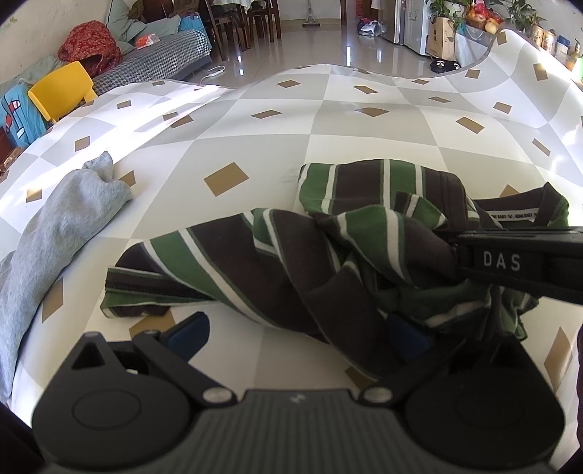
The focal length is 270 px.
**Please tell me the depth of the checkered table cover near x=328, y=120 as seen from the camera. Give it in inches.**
14.1 inches.

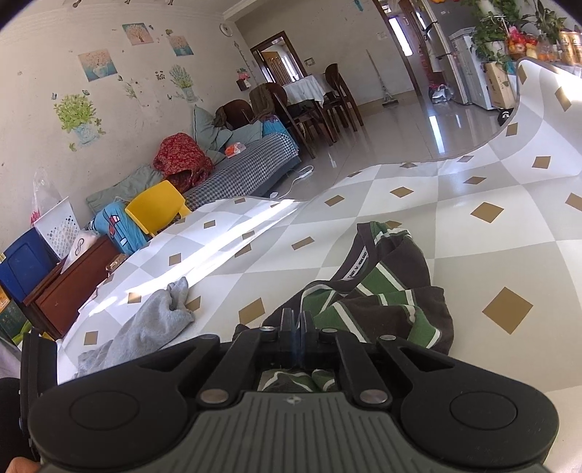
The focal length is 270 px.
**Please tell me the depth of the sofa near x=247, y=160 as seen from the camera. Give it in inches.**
66.9 inches.

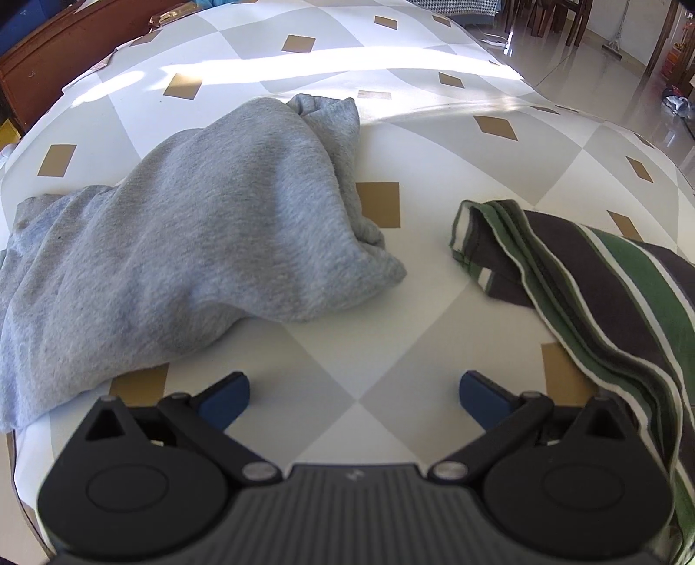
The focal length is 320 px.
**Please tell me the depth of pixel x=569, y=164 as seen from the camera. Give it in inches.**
10.3 inches.

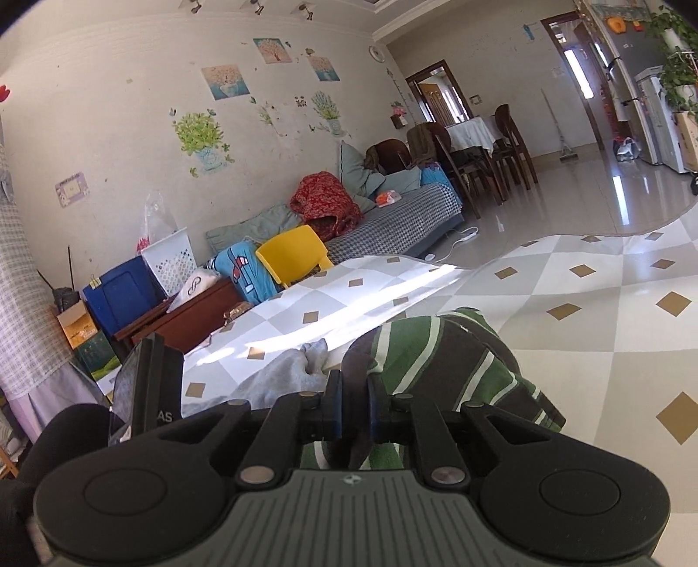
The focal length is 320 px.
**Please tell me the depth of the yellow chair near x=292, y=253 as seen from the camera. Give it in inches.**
46.6 inches.

